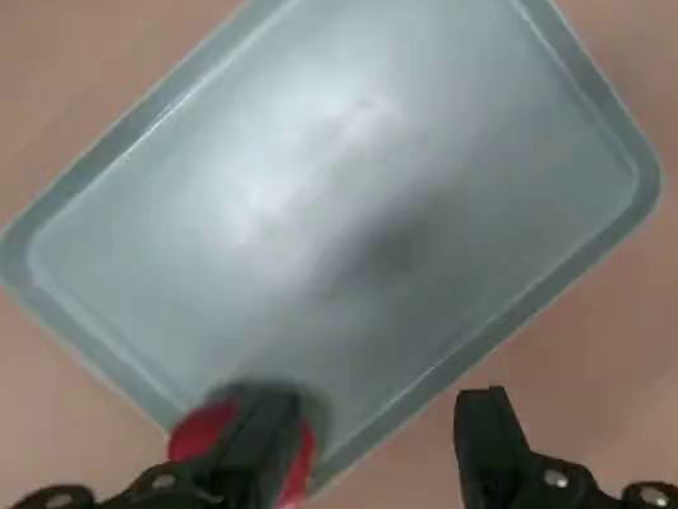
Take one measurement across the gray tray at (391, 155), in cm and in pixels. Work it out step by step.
Actual span ≈ 36.2 cm
Edges: (121, 389), (558, 13)
Span in pixels = sqrt((558 - 121)^2 + (389 - 13)^2) = 576 px
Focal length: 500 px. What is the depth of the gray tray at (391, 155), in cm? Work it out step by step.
Distance = focal length * actual span / span in pixels = 500 * 36.2 / 576 = 31.4 cm
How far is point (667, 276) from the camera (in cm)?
34.2
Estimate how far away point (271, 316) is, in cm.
31.6
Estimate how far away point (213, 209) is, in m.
0.30
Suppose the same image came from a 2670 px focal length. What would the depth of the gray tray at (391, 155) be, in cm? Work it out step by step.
Distance = focal length * actual span / span in pixels = 2670 * 36.2 / 576 = 167.8 cm
